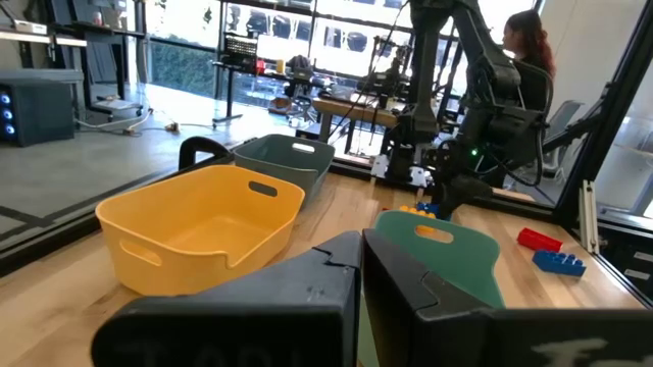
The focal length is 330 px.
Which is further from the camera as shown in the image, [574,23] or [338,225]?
[574,23]

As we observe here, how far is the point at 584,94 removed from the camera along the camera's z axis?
3421mm

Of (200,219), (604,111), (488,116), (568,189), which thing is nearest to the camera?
(200,219)

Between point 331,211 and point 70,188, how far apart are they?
6.945 feet

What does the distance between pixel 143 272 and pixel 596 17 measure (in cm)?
445.8

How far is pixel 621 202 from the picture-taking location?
338.4cm

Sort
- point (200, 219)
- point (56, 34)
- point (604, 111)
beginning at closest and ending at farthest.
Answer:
point (200, 219) < point (604, 111) < point (56, 34)

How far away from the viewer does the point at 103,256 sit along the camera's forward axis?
357mm

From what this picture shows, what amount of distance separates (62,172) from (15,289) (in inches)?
93.29

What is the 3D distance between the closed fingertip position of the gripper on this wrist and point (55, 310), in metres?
0.314

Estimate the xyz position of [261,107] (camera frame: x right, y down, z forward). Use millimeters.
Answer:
(-883, -1024, 4265)

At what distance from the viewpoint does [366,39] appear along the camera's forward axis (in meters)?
3.676

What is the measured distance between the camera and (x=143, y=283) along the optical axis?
11.99 inches

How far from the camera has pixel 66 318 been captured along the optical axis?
0.277m

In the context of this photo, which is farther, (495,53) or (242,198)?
(495,53)

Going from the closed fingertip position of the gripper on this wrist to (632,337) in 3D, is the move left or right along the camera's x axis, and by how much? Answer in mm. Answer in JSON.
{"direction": "right", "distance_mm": 22}

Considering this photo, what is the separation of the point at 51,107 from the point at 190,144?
8.716 feet

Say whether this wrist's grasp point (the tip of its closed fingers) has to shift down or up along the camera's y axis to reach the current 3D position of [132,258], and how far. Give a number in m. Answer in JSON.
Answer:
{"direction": "down", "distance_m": 0.046}

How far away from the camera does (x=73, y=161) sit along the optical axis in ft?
7.671

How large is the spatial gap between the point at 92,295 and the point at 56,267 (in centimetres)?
6.1

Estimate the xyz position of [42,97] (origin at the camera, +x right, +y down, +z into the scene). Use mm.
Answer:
(-2128, -662, 2417)

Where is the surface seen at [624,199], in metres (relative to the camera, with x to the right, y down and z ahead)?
(3.040, 0.130, 3.368)

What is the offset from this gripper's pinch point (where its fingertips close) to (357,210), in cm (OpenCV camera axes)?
(3.9, 2.4, 48.4)

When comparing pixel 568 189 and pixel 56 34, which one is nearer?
pixel 568 189

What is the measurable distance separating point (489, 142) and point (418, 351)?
0.551 meters

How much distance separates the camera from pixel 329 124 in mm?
2011

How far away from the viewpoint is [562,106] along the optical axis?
112.33 inches
